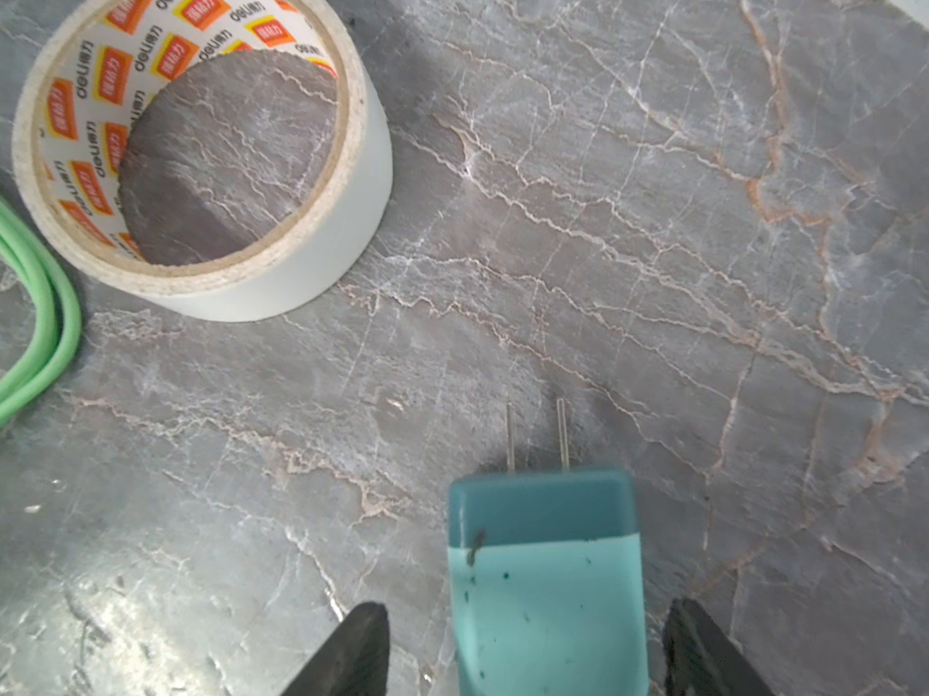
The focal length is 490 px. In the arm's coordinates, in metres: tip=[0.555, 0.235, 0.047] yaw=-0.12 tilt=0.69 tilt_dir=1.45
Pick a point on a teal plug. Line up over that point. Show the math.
Teal plug: at (547, 607)
Going straight down, the gripper lands at: (531, 631)
Offset right in the image ~ 0.003 m
Offset up in the image ~ 0.004 m
Image right, in the arm's axes = (cos(yaw), sin(yaw)) = (cos(-0.12), sin(-0.12)) = (0.993, -0.120)
Image up, in the arm's axes = (-sin(yaw), cos(yaw)) = (0.120, 0.993)
Move = offset right * image right + offset up * image up = 0.003 * (0.993, -0.120) + 0.004 * (0.120, 0.993) = (0.003, 0.004) m
Goal = tip + move = (0.555, 0.235) + (0.003, 0.004) = (0.558, 0.239) m
Distance to move = sqrt(0.003**2 + 0.004**2) = 0.005 m
Lined up before moving (within 0.02 m)? 0.005 < 0.02, so yes
